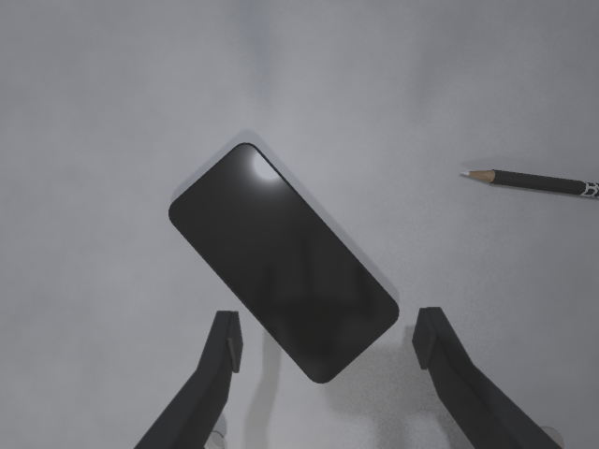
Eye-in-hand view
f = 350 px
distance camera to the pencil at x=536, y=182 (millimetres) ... 228
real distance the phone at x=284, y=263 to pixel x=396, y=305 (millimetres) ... 80
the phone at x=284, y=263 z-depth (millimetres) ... 230
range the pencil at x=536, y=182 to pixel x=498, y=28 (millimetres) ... 110
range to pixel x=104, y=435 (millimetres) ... 237
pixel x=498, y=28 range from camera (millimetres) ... 239
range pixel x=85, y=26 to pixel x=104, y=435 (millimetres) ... 284
